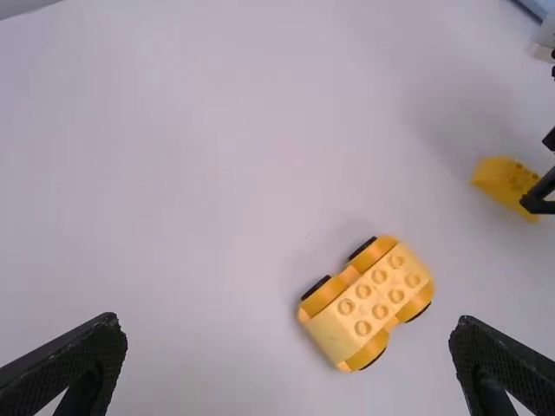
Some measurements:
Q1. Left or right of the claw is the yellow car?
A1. Right.

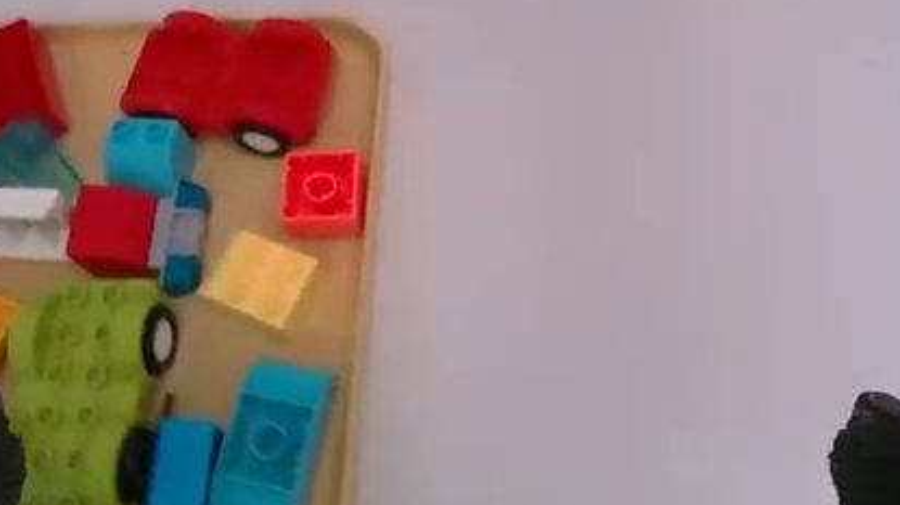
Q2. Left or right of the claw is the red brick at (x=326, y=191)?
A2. Left.

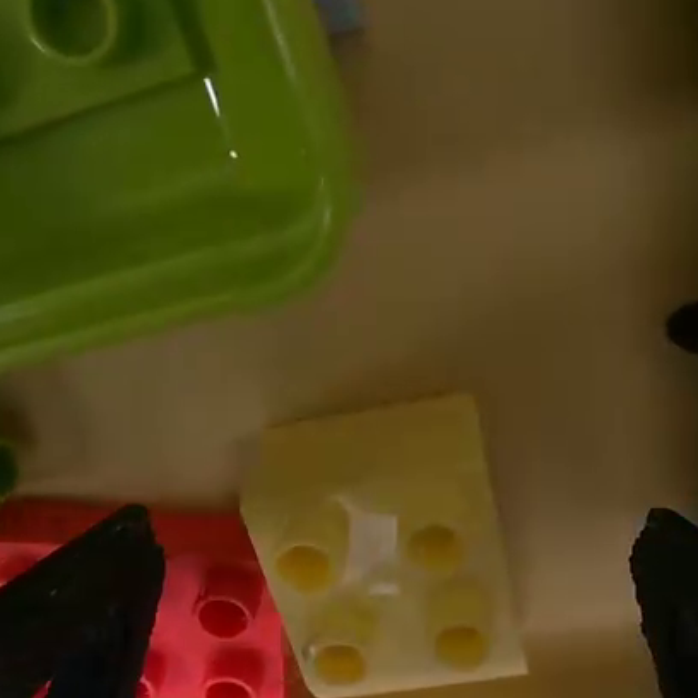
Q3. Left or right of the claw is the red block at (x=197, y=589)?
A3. Left.

